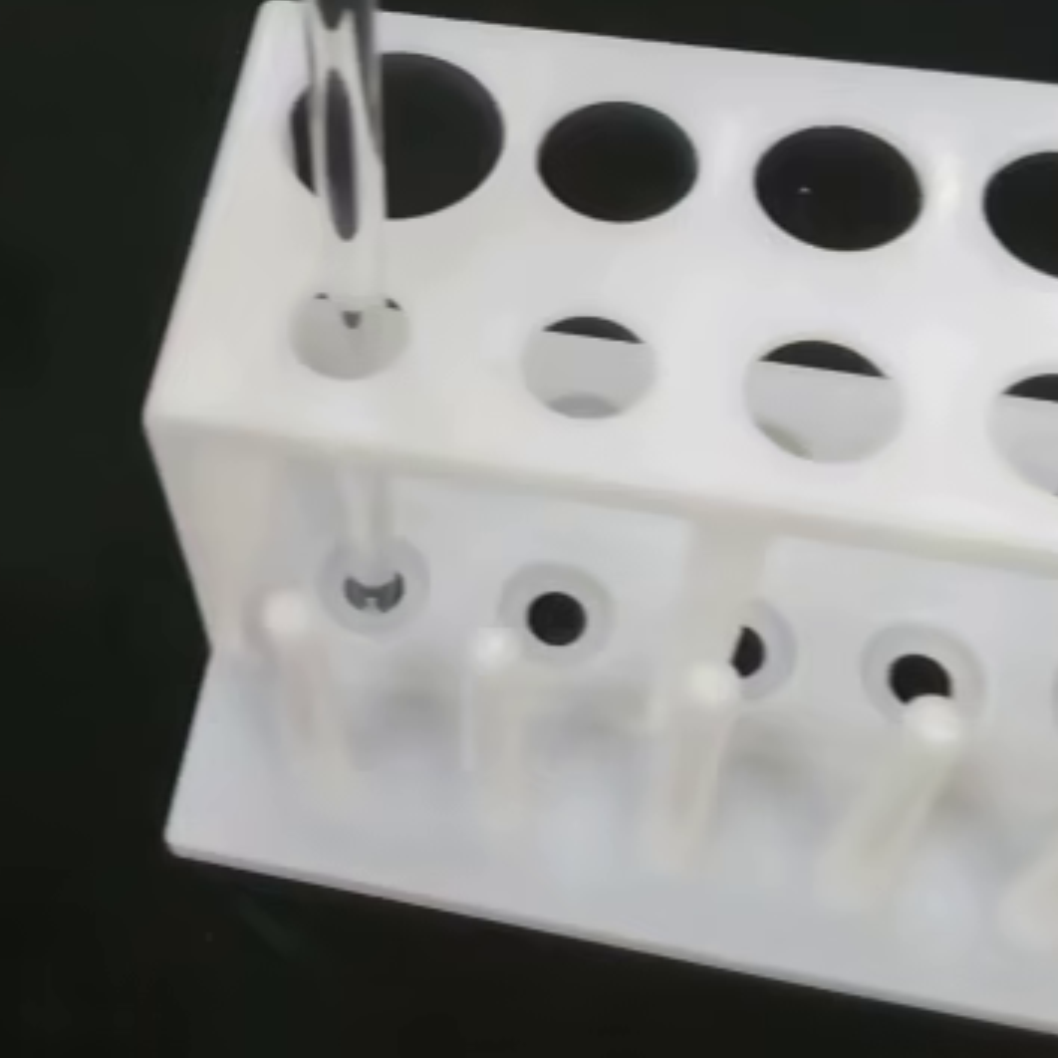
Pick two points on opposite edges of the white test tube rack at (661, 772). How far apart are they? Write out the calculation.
True span: about 13.2 cm
Edge pixels: (670, 954), (766, 57)
Apparent span = sqrt((766 - 670)^2 + (954 - 57)^2) = 902 px
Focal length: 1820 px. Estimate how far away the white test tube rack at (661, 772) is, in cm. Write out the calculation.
Depth = focal length * true span / apparent span = 1820 * 13.2 / 902 = 26.6 cm
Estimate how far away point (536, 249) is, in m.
0.23
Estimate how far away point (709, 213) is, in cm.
23.6
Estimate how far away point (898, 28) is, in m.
0.36
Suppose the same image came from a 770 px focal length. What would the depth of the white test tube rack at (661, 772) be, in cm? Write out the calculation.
Depth = focal length * true span / apparent span = 770 * 13.2 / 902 = 11.3 cm
